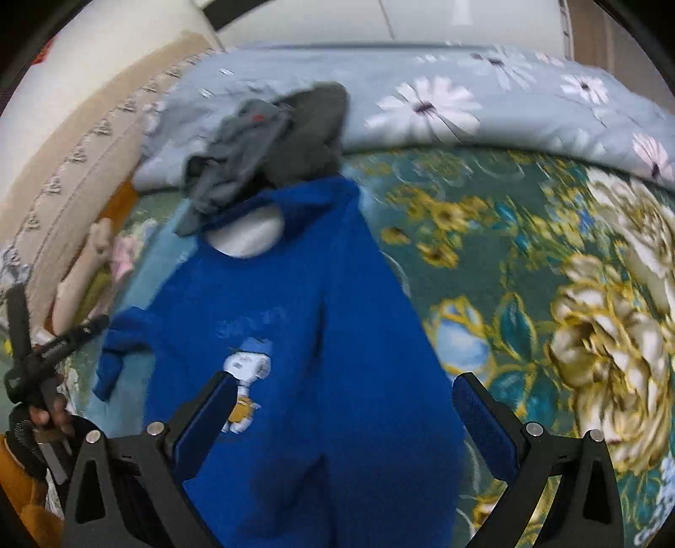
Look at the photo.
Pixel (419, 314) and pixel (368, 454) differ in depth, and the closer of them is pixel (368, 454).
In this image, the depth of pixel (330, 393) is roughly 190 mm.
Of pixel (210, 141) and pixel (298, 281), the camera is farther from pixel (210, 141).
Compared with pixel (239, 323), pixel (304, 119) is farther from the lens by 64 mm.
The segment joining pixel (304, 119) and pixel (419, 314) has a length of 363 mm.
